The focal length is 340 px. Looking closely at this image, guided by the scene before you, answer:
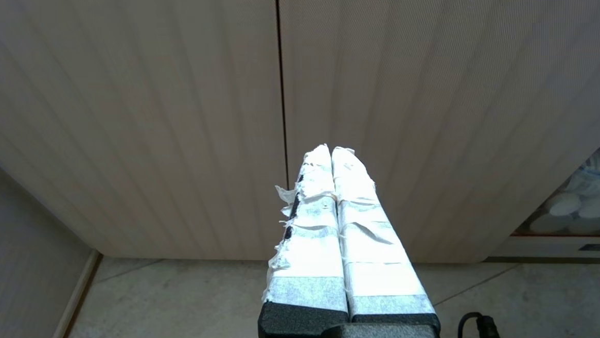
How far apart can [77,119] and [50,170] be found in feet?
0.482

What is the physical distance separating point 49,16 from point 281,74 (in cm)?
22.6

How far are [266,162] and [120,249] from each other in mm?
461

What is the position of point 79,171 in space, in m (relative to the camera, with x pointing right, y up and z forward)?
(-0.334, -0.004, 0.509)

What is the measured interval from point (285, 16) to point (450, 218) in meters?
0.460

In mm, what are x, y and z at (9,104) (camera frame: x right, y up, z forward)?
(-353, 78, 411)

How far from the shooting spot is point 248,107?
40.1cm

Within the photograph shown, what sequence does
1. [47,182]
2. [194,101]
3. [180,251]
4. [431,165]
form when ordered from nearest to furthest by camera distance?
[194,101] → [431,165] → [47,182] → [180,251]

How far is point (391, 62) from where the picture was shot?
349mm

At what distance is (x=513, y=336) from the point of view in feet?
2.286

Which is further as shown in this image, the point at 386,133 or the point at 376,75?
the point at 386,133

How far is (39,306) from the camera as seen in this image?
637 mm

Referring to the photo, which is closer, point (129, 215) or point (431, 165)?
point (431, 165)

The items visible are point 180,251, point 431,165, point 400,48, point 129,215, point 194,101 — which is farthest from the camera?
point 180,251

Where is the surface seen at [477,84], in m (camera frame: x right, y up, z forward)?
(0.196, 0.093, 0.369)

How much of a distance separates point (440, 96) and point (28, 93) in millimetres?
479

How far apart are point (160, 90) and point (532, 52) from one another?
1.303 feet

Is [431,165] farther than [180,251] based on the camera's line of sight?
No

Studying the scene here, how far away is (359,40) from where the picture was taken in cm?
33.1

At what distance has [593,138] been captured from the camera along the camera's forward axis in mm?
430

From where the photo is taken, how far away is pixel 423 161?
470mm

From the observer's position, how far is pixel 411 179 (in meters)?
0.502

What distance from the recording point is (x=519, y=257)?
79.3 cm
